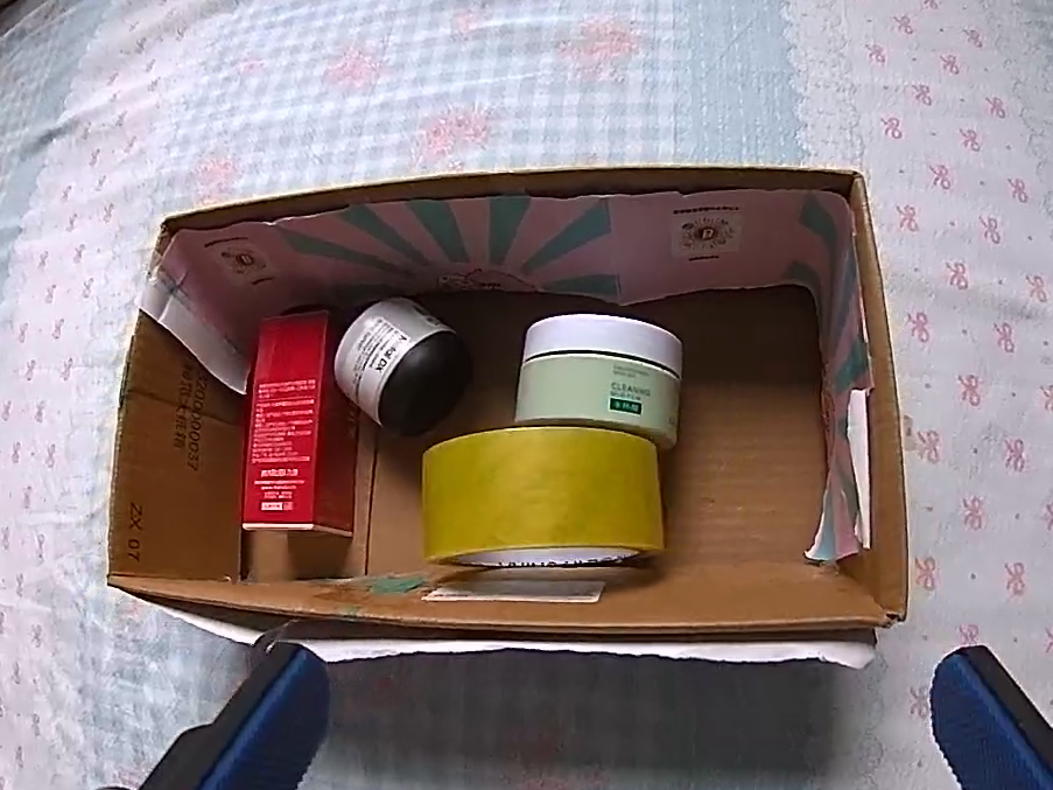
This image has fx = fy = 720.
Q: Along the horizontal axis of the image, is the red carton near column 289, row 424 left or right of the yellow tape roll?
A: left
Q: Moving the cardboard box near column 509, row 599 horizontally to reach the red carton near column 289, row 424: right or left?
A: left
Q: To reach the red carton near column 289, row 424, does the pale green cream jar near column 602, row 377 need to go left or right, judging by the image?
A: left
Q: is the black-and-white jar near column 404, row 365 more than 9.2cm across
Yes or no?
A: No
